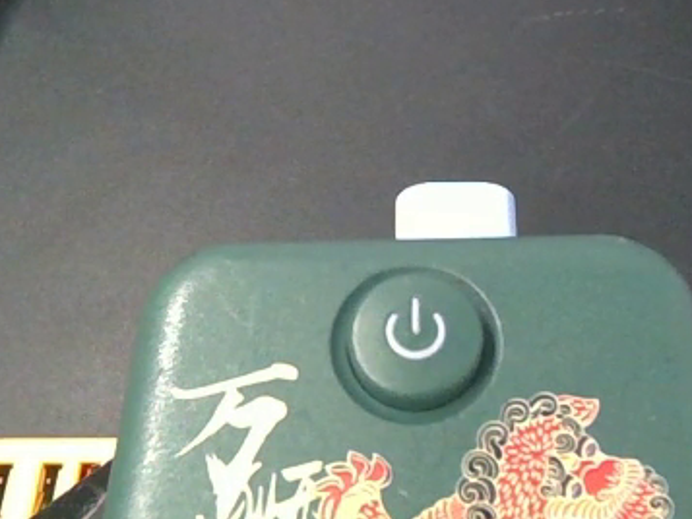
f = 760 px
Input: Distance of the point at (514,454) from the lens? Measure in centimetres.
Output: 6.9 centimetres
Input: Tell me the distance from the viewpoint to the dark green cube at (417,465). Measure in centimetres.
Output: 6.9 centimetres
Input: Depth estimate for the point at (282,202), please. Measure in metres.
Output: 0.258 metres
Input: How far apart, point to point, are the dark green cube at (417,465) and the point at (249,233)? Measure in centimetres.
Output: 19.1 centimetres
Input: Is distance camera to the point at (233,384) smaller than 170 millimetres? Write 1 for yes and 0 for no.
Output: 1
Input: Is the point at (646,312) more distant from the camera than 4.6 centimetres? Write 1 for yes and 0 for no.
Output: 1
